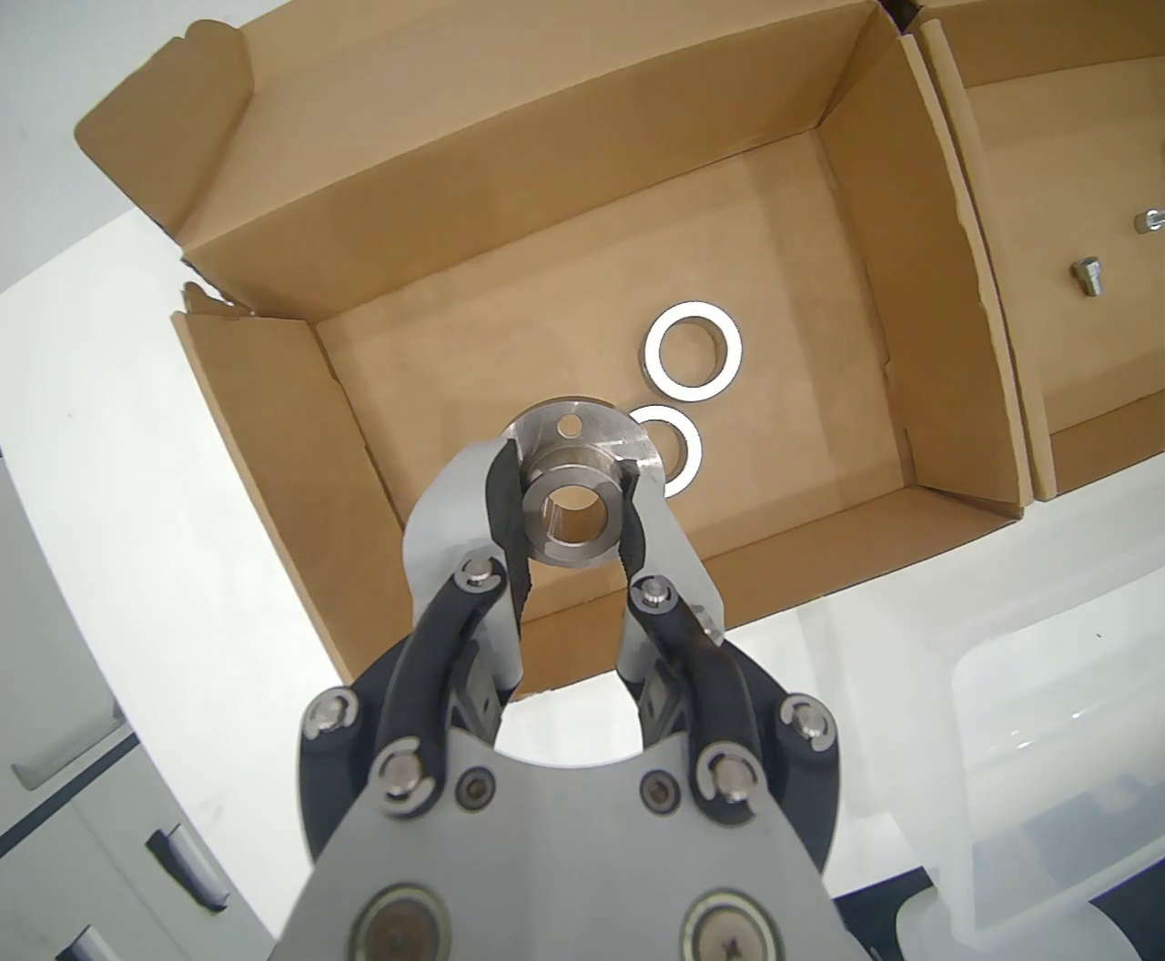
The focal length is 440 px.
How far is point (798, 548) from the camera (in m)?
0.23
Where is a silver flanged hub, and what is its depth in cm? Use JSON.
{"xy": [572, 441], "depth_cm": 13.3}
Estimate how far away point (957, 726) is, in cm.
27.2
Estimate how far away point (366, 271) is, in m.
0.21
